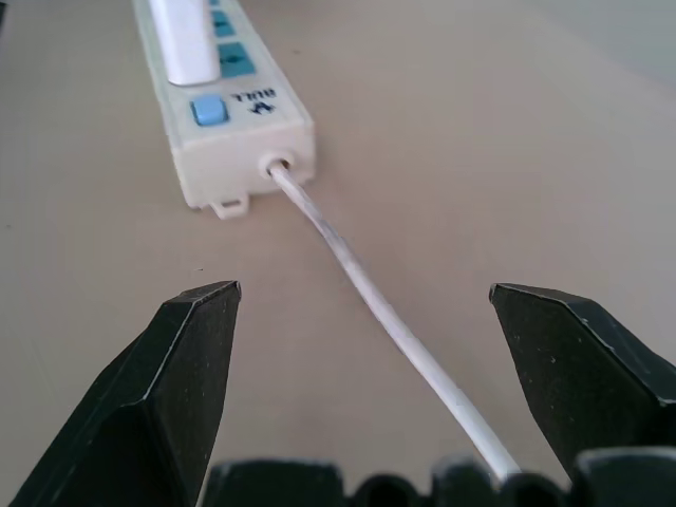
Looking at this photo, what's the depth of the point at (331, 330)? I need it in mm. Answer in JSON. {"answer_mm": 150}
Estimate how far from the lens the point at (566, 442) is. I need it in mm. Answer in JSON. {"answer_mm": 75}
Say the depth of the point at (128, 200). I need it in mm. Answer in JSON. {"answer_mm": 193}
Is it the point at (288, 262) or the point at (513, 332) that's closer to the camera? Answer in JSON. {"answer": "point at (513, 332)"}
What's the camera's distance to the point at (180, 23)? I need it in mm. Answer in JSON. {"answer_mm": 176}
Give me the depth of the point at (326, 202). I need it in mm. Answer in JSON. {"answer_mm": 206}
